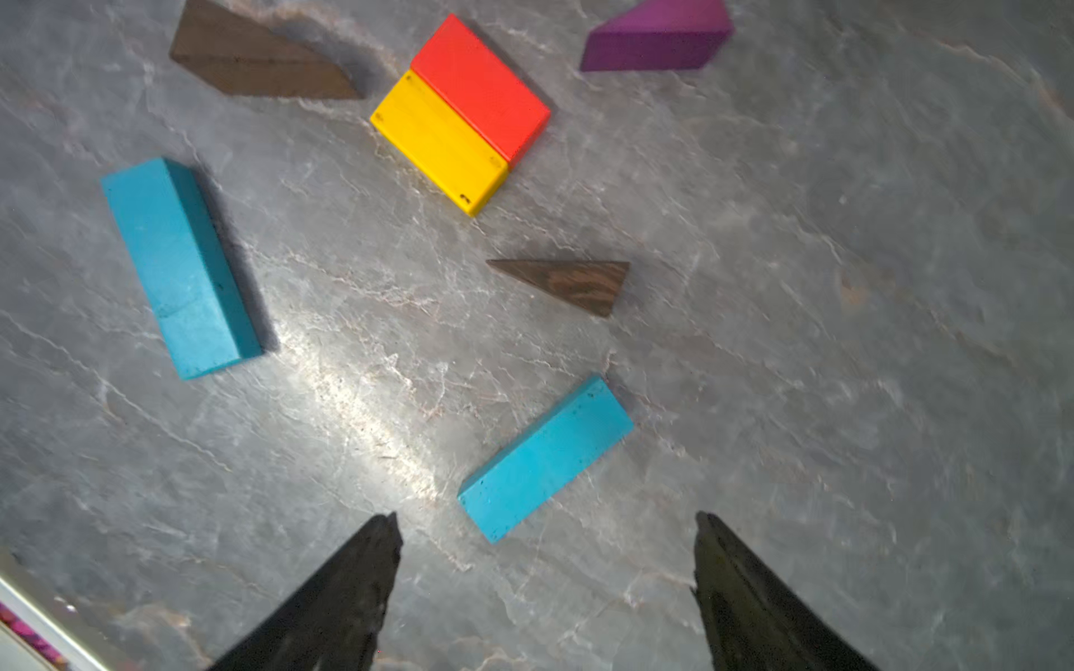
Q1. Looking at the picture, what's the actual width of the yellow block at x=415, y=119 in mm? Leave out the unit.
A1. 29

Q2. The teal bar at x=564, y=441 less wide than 50 mm?
A2. Yes

Q3. What distance is the yellow block at x=415, y=119 from the camera at in mm? Leave out the unit.
A3. 172

Q4. What does the teal bar at x=564, y=441 measure lengthwise in mm? Leave out the unit.
A4. 90

